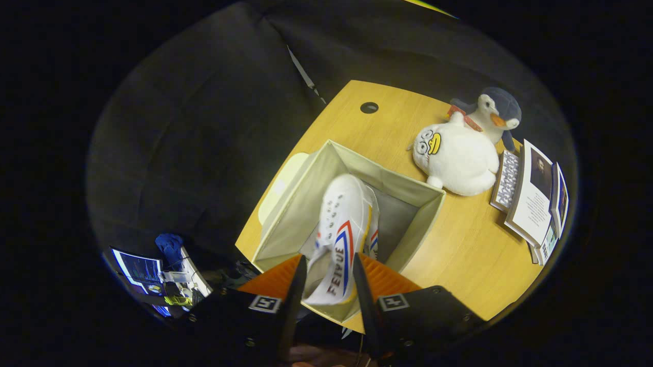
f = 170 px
camera to pixel <456, 126> distance pls
(in inches) Round it. Number only.
Answer:
9
In this picture, how far from the camera is pixel <241, 131>, in inches? Round it. Number only.
Answer:
25
Is pixel <449, 213> nearer to the camera than pixel <205, 174>, or the other way round?
Answer:
pixel <449, 213>
What's the distance from my viewpoint to pixel <315, 177>, in inches? Round it. Number only.
Answer:
10
Which is the far one, pixel <211, 88> or pixel <311, 197>?
Answer:
pixel <211, 88>
